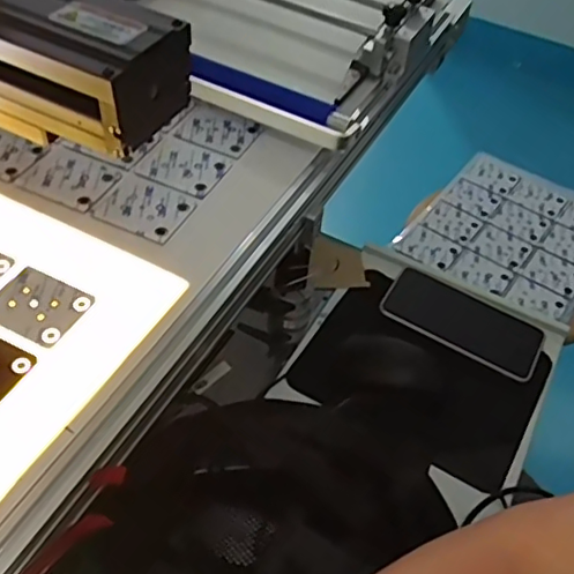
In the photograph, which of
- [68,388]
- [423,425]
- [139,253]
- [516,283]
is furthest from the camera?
[516,283]

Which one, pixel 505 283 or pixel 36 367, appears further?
pixel 505 283

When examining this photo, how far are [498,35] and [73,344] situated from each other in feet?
7.99

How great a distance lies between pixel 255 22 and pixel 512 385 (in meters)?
0.48

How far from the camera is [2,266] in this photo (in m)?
0.49

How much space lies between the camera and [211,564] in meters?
0.51

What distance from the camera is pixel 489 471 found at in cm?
57.9

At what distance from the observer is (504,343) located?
25.83 inches

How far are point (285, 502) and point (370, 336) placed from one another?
21.6cm

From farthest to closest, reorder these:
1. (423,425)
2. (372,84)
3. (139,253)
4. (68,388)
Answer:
1. (372,84)
2. (423,425)
3. (139,253)
4. (68,388)

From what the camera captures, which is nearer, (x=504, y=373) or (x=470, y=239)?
(x=504, y=373)

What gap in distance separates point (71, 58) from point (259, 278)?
0.666 feet

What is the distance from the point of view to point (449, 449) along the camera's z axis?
58.8 cm

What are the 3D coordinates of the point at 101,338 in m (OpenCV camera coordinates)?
(-0.125, 0.035, 0.455)

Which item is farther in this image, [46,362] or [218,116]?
[218,116]

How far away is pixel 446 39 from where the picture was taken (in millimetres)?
781

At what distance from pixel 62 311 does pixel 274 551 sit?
0.22 meters

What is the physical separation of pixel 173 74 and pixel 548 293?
1.733 feet

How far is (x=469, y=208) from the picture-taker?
89.4 cm

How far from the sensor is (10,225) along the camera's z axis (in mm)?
517

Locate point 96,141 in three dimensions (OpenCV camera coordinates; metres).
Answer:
(-0.127, -0.097, 0.457)

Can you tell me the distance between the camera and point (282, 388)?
0.62 m

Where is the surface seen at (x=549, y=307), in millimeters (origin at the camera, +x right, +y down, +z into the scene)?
(307, 24, 778)
